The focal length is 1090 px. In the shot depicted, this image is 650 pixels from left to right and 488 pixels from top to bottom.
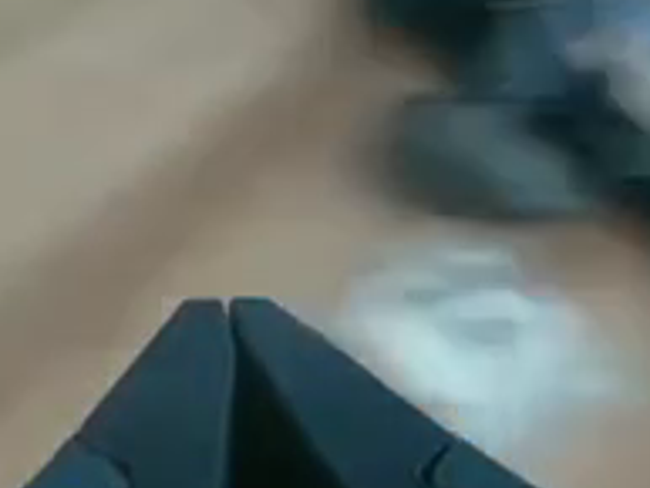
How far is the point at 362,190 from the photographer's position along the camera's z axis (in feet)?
1.66

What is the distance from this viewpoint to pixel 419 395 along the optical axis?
427mm

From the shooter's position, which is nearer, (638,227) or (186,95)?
(186,95)

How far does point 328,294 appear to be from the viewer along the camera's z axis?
45.8cm

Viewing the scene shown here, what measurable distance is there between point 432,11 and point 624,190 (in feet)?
0.44

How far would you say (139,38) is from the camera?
47.9 cm

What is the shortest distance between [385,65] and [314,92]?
61 millimetres

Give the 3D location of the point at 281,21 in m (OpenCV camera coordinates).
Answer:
(-0.023, -0.112, 0.544)

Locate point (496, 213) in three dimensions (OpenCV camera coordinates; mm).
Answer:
(78, -16, 538)

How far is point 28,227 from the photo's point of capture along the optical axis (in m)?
0.39

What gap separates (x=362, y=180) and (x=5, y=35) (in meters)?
0.18

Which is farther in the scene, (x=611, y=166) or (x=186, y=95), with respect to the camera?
(x=611, y=166)

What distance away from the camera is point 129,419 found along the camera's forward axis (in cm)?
7.7

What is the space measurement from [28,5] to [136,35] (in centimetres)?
5.1

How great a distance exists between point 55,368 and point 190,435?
0.30m

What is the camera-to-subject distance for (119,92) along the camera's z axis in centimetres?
45.3

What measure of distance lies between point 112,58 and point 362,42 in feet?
0.52

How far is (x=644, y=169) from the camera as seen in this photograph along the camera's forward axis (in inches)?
23.77

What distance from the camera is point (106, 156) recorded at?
42.9 centimetres

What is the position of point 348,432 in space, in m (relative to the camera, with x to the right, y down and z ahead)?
(0.001, 0.013, 0.077)
